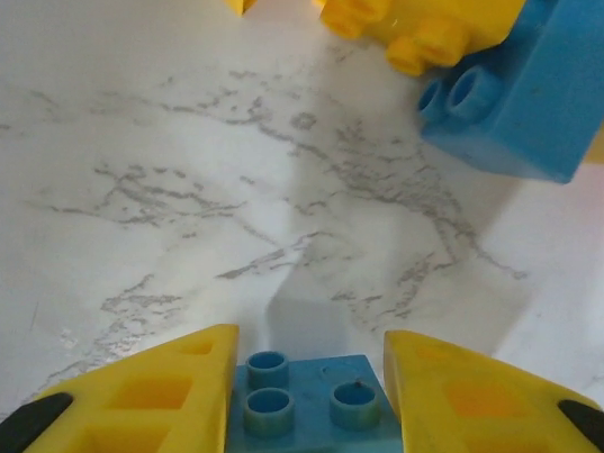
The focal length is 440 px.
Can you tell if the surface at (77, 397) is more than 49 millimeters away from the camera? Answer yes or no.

Yes

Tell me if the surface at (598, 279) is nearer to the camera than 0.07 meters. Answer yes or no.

No

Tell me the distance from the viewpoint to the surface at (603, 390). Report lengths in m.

0.129

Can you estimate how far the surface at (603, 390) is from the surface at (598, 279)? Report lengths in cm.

3.5

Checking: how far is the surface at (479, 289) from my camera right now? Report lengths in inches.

4.6

